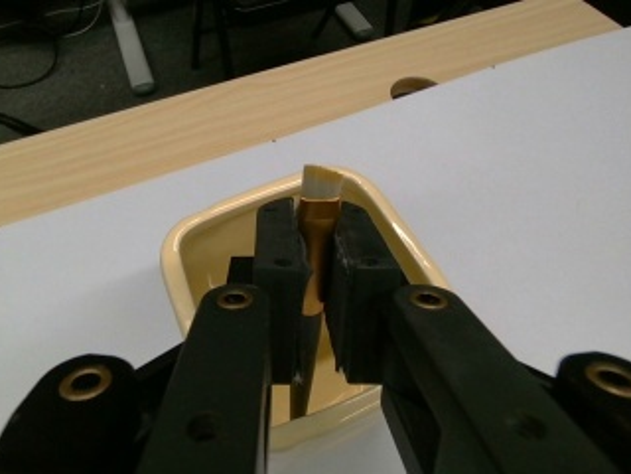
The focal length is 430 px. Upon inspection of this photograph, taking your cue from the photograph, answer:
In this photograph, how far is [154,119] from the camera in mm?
353

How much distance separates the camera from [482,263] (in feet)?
0.90

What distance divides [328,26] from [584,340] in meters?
1.43

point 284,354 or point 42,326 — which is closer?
point 284,354

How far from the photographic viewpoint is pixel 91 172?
0.32 meters

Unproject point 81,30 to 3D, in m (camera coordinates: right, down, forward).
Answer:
(-0.802, -0.708, 1.390)

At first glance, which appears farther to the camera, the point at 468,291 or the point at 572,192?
the point at 572,192

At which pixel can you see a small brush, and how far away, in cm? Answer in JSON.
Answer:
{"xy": [316, 241], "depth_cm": 10.3}

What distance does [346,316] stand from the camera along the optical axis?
86 mm

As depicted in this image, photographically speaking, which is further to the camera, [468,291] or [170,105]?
[170,105]

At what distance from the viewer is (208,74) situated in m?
1.31

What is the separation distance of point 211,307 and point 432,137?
292 millimetres

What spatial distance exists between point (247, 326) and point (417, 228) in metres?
0.23

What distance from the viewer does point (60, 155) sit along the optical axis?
0.33 m

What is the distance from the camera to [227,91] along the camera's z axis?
375mm

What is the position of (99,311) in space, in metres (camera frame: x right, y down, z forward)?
(-0.127, 0.044, 0.241)

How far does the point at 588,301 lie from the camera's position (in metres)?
0.27

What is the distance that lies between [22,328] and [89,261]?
53 millimetres

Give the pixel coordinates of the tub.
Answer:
(190, 267)
